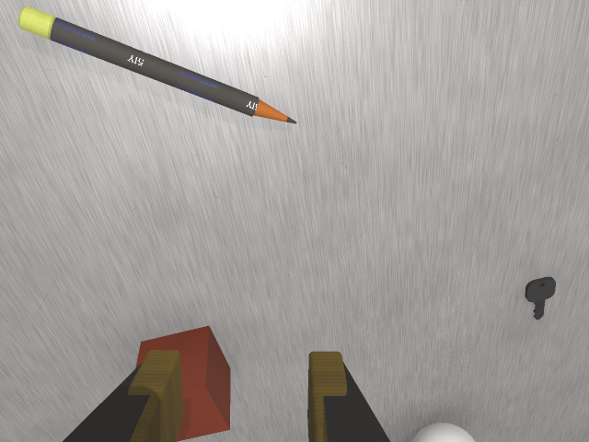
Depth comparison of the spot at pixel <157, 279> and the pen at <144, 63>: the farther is the spot at pixel <157, 279>.
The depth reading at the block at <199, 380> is 11.8 inches.
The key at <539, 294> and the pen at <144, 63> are 11.8 inches apart.
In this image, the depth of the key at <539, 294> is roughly 13.6 inches.
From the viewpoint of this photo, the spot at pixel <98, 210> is 10.7 inches away.
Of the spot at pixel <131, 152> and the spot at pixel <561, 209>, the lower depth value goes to the spot at pixel <131, 152>.
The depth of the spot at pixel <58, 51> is 8.7 inches.
